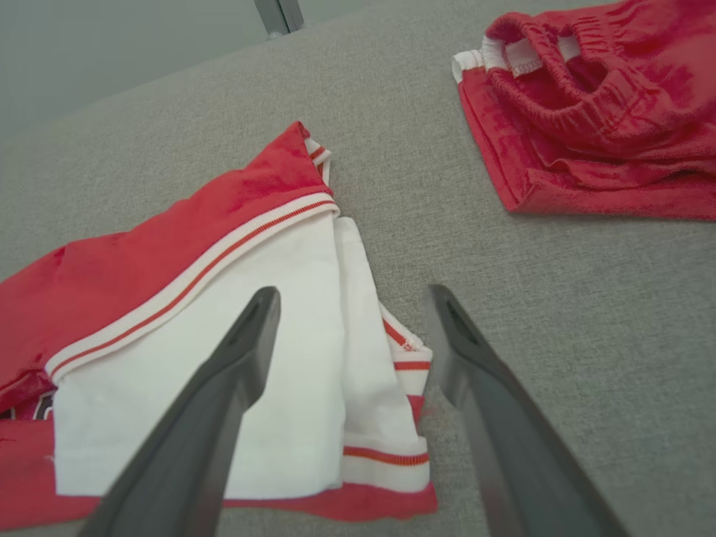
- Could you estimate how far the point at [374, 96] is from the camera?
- Somewhere near 257 millimeters.
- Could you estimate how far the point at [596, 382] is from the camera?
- Somewhere near 148 millimeters.
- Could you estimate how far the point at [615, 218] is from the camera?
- Somewhere near 174 millimeters.
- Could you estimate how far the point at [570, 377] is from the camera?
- Somewhere near 150 millimeters.
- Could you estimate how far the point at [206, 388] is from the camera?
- Somewhere near 71 millimeters.
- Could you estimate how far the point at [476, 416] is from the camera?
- Somewhere near 73 millimeters.
